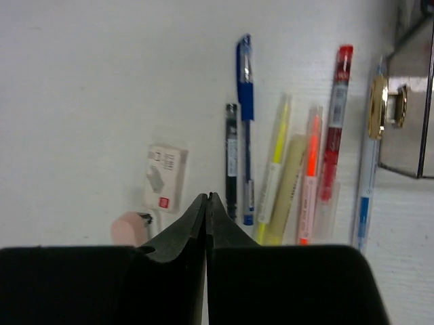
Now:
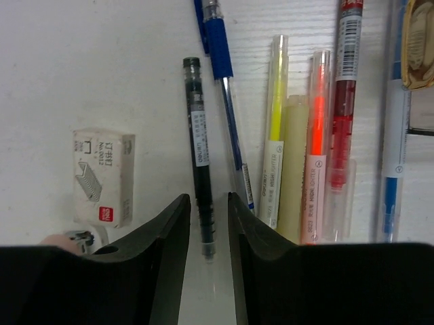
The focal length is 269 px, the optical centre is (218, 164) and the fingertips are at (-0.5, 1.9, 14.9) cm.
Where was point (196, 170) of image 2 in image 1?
[228, 178]
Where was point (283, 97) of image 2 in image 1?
[285, 134]
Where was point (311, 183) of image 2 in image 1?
[305, 195]
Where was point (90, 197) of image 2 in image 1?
[154, 190]
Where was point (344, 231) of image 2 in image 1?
[328, 232]
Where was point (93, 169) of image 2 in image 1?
[159, 171]
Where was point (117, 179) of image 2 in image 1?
[174, 179]
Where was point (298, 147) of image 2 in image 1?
[294, 169]
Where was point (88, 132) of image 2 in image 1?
[159, 146]
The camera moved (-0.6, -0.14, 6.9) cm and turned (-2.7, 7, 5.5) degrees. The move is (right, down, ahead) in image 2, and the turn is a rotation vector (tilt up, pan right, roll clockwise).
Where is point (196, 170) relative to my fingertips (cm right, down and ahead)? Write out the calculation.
In image 1: (228, 178)
Lens distortion: small
Without the rotation = (228, 178) rotated by (2.7, -7, -5.5) degrees = (196, 166)
Disparity in y = 166 - 170 = -4 px, too small to triangulate
Depth: about 14.7 cm
Right of the camera = (x - centre x) * depth / focal length = (196 - 218) * 14.7 / 269 = -1.2 cm
Down from the camera = (y - centre y) * depth / focal length = (170 - 164) * 14.7 / 269 = 0.3 cm
From the fingertips = (right, down, depth) - fingertips = (-1.2, 0.3, 14.7) - (-0.5, 1.9, 14.9) = (-0.7, -1.6, -0.2) cm
Would closing now pinch that exact spot? maybe
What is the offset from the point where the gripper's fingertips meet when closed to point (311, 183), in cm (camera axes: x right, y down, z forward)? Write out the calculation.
In image 1: (305, 195)
Lens distortion: small
Without the rotation = (305, 195) rotated by (2.7, -7, -5.5) degrees = (272, 175)
Disparity in x = 272 - 311 = -39 px
Pixels from centre = 272 - 218 = 54 px
Depth = (focal length * move right - pixels from centre * move ahead) / disparity = (269 * (-0.6) - 54 * 6.9) / (-39) = (-161.4 - 372.6) / (-39) = -534 / (-39) = 13.7 cm
Right of the camera = (x - centre x) * depth / focal length = (311 - 218) * 13.7 / 269 = 4.7 cm
Down from the camera = (y - centre y) * depth / focal length = (183 - 164) * 13.7 / 269 = 1.0 cm
From the fingertips = (right, down, depth) - fingertips = (4.7, 1.0, 13.7) - (-0.5, 1.9, 14.9) = (5.2, -0.9, -1.2) cm
Would closing now pinch that exact spot? no
